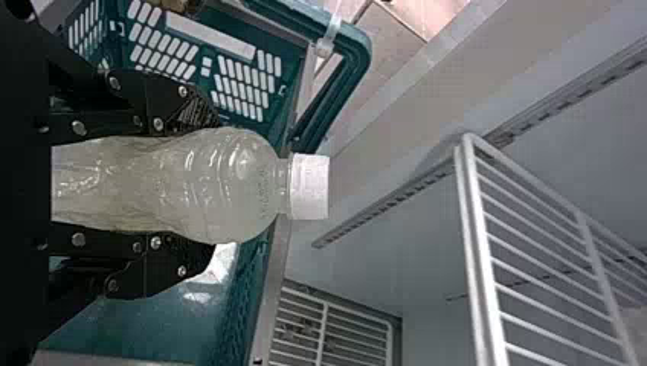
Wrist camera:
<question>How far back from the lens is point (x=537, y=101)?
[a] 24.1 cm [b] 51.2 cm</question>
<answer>[a]</answer>
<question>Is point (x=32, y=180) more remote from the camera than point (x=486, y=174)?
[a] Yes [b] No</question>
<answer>[b]</answer>
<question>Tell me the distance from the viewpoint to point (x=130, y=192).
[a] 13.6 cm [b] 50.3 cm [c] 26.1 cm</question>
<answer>[a]</answer>
